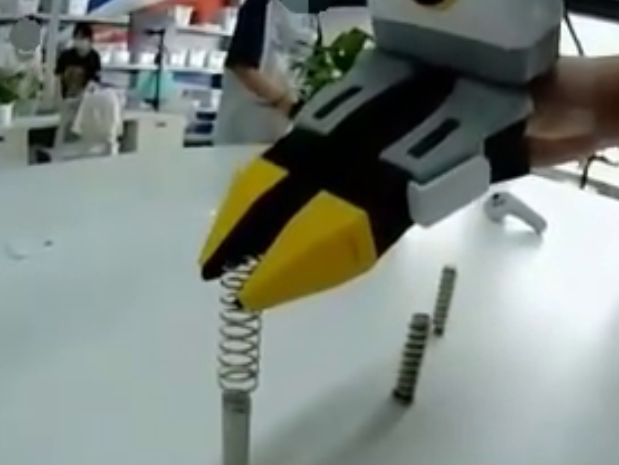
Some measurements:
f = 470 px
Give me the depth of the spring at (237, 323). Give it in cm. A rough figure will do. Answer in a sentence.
The z-distance from the camera to the spring at (237, 323) is 16 centimeters.

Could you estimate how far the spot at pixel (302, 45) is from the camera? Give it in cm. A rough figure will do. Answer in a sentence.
The distance from the camera to the spot at pixel (302, 45) is 155 centimeters.

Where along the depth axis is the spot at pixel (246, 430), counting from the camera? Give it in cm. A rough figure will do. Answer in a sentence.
The distance between the camera and the spot at pixel (246, 430) comes out to 18 centimeters.

